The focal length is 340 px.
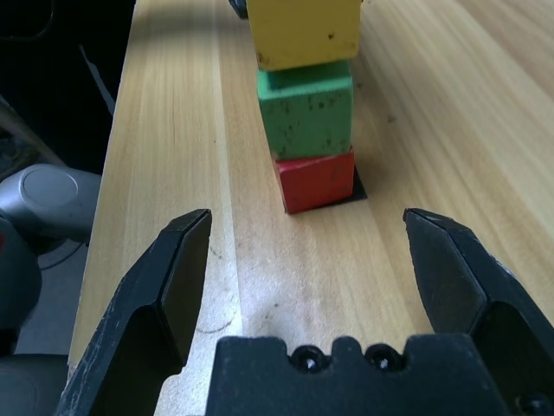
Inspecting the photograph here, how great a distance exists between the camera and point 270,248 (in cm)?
19.0

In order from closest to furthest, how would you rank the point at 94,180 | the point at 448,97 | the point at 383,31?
the point at 448,97 < the point at 383,31 < the point at 94,180

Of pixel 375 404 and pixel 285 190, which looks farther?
pixel 285 190

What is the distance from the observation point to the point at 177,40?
0.33 m

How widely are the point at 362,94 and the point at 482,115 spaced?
0.265ft

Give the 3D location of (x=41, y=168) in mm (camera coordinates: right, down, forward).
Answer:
(-282, -49, 412)

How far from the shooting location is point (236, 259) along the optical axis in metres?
0.19

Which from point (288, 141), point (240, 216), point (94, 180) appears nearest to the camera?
point (288, 141)

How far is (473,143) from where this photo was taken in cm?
21.1

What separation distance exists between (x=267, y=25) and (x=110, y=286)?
0.15 m

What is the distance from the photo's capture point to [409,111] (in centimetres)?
23.4

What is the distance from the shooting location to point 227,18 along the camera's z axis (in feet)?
1.11

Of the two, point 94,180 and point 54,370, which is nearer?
point 54,370

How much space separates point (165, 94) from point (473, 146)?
0.23 m

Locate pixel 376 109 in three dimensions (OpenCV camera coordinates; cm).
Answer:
(7.3, -7.0, 24.0)

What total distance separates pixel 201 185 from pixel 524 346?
18.6 centimetres

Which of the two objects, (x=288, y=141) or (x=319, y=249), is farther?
(x=319, y=249)

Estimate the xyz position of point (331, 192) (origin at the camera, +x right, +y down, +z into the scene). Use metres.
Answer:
(0.033, -0.009, 0.192)

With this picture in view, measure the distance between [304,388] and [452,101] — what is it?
238 millimetres

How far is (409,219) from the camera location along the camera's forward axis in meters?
0.12

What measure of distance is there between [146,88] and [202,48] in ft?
0.22

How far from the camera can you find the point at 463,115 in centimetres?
22.5

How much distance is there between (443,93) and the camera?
0.24m
